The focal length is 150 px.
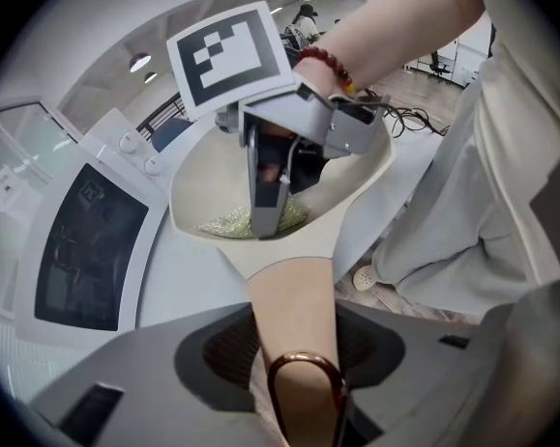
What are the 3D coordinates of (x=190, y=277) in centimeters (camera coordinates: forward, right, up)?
(22.3, -15.8, -9.3)

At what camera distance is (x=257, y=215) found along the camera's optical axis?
0.132 meters

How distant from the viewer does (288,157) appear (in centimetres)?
10.7

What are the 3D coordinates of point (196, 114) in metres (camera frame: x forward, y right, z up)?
(0.067, -0.049, 0.063)

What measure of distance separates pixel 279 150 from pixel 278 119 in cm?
2.8

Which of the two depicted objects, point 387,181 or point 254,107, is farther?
point 387,181

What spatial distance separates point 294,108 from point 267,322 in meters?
0.137

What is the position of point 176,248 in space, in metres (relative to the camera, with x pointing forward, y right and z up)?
(0.263, -0.213, -0.050)

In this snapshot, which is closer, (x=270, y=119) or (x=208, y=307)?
(x=270, y=119)

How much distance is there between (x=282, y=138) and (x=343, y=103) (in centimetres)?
5.8

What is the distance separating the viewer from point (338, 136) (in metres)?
0.100

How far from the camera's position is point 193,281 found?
8.56 inches

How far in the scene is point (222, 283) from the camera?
0.660ft

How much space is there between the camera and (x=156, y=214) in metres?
0.279

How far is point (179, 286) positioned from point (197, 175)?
204 millimetres

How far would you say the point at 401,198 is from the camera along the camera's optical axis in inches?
7.13

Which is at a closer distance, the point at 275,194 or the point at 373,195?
the point at 275,194

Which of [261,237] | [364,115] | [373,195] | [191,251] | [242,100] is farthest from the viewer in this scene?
[191,251]

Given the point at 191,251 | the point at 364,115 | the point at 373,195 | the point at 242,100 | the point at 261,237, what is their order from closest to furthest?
the point at 242,100
the point at 364,115
the point at 261,237
the point at 373,195
the point at 191,251

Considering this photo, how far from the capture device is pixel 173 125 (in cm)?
94.7

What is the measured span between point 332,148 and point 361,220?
0.120 meters

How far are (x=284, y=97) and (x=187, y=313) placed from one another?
11.79 inches

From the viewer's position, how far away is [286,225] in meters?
0.166
